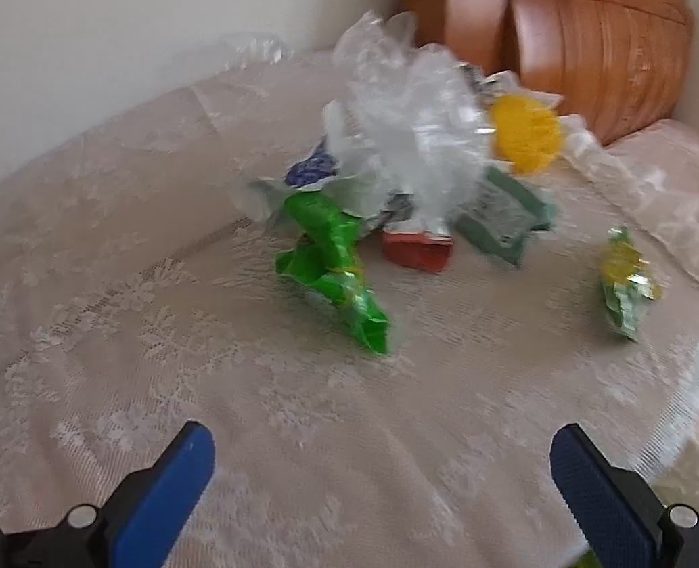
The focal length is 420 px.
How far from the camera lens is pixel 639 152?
1.001m

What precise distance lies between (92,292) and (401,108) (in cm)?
23.5

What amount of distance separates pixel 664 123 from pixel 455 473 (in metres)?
1.680

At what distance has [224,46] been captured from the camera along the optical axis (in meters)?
0.456

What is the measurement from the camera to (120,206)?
0.313m

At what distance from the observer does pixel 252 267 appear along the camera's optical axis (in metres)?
0.273

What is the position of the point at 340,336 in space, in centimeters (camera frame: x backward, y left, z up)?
(-24.2, 0.6, -3.1)

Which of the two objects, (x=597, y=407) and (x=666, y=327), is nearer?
(x=597, y=407)

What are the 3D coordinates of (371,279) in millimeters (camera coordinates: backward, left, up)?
(-270, -14, 3)

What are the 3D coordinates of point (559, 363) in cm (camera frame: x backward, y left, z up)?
(-23.4, -13.1, -4.8)

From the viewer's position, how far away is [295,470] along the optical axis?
193 mm

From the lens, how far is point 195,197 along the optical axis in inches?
12.43

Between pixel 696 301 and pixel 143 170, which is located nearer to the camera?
pixel 696 301

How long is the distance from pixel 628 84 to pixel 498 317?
3.330ft

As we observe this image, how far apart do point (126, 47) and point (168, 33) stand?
0.178 feet

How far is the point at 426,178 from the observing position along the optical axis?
0.215 meters

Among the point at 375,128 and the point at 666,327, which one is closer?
the point at 375,128

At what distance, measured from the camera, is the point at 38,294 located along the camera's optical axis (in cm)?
25.4

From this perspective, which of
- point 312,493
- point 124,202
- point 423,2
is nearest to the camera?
point 312,493

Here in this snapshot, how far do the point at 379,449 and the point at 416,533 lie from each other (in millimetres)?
48

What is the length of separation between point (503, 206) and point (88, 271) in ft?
0.996

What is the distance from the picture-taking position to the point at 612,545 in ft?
0.209

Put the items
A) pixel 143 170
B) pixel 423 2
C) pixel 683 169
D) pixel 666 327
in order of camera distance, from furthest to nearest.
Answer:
pixel 683 169 → pixel 423 2 → pixel 143 170 → pixel 666 327
